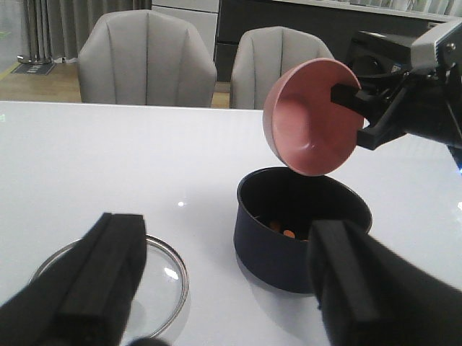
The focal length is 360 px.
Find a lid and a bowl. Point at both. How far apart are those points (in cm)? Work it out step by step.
Lid: at (157, 302), depth ≈ 40.1 cm
Bowl: at (279, 200), depth ≈ 54.2 cm
Difference in the image plane ≈ 18.4 cm
Depth difference = 54.2 - 40.1 = 14.1 cm
Straight-line distance = √(difference in the image plane² + depth difference²) = √(18.4² + 14.1²) = 23.2 cm
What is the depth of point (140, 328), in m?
0.372
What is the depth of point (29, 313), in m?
0.070
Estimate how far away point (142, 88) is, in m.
1.233
